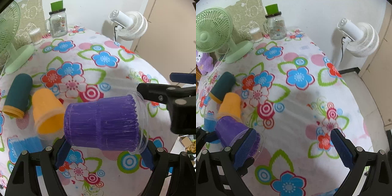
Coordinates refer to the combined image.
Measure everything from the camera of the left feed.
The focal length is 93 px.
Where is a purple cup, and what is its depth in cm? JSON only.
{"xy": [103, 125], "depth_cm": 7.8}
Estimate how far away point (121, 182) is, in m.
0.144
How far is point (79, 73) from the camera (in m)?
0.229
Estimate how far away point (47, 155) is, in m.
0.061
